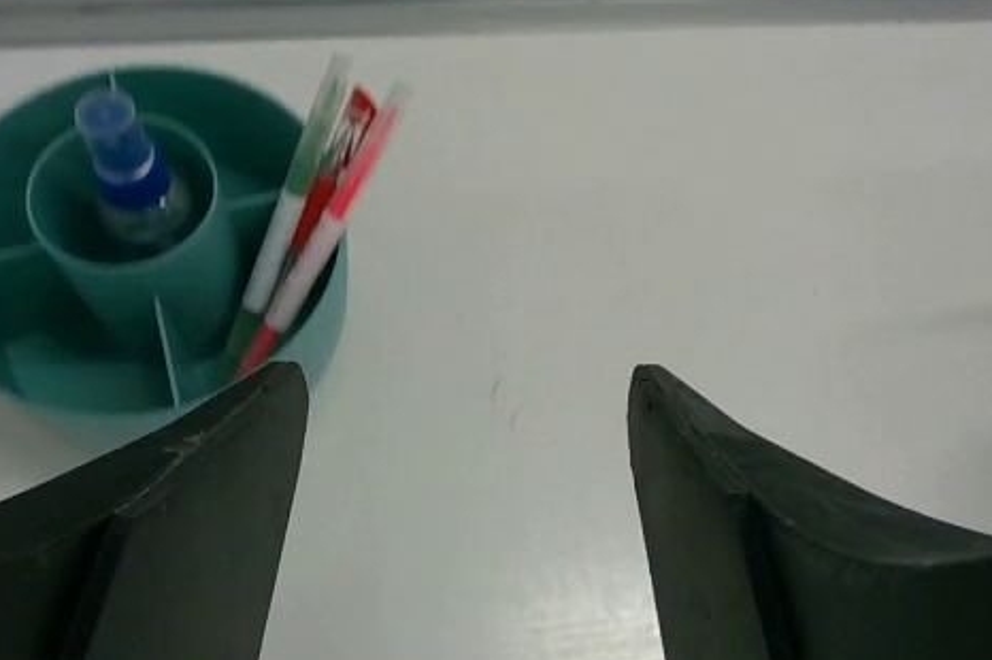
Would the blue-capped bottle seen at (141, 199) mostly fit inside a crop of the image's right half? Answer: no
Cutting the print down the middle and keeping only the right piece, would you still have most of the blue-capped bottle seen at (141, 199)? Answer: no
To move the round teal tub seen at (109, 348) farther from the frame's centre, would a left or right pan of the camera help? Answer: right
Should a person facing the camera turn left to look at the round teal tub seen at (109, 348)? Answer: no
